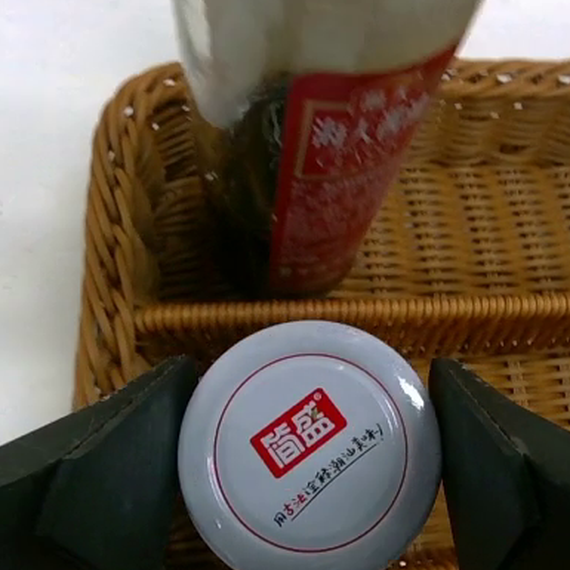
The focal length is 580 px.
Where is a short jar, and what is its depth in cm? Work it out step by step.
Position in the image: (308, 449)
Edge pixels: (179, 457), (440, 457)
Size in the image = 440 - 179 = 261 px
Physical size: about 5.6 cm
Depth = focal length * physical size / size in the image = 580 * 5.6 / 261 = 12.4 cm
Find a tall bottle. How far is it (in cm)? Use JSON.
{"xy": [313, 122], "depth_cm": 11.6}
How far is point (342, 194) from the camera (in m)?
0.148
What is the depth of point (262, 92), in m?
0.117
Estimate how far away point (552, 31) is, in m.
0.323
